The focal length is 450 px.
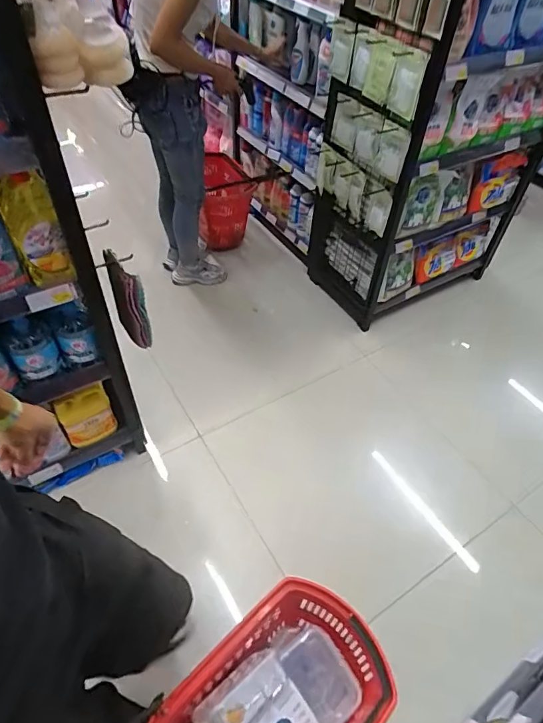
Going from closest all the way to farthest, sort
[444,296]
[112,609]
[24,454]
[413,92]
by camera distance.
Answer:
[112,609] < [24,454] < [413,92] < [444,296]

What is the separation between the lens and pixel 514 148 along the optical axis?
186.9 centimetres

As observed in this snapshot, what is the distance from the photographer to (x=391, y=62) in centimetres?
131.0

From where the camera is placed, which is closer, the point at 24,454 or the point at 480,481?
the point at 24,454

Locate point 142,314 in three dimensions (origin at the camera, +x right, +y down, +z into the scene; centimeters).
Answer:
(-34.0, -12.3, 118.9)

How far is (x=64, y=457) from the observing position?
1454 millimetres

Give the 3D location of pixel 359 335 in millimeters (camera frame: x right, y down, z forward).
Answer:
(431, -127, 2188)

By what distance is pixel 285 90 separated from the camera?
6.764 ft

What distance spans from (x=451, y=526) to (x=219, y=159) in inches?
86.67

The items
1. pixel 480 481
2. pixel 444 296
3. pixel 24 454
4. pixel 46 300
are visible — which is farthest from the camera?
pixel 444 296

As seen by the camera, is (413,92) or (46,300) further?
(413,92)

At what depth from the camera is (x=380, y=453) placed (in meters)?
1.83

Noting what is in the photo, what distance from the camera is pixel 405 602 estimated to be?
134.8 centimetres

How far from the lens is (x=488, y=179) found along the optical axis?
1.91 meters

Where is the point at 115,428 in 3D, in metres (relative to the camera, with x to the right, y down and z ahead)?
(-0.508, 0.219, 1.481)

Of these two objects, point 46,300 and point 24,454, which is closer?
point 24,454

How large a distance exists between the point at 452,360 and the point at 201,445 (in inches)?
49.70

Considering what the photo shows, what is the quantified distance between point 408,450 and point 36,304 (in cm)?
144.8

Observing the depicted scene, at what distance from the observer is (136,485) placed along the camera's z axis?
1.66 m

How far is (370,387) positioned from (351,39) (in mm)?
1317

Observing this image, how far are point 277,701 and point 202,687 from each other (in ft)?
0.52

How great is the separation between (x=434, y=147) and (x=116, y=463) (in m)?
1.63

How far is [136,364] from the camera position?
171.4 centimetres
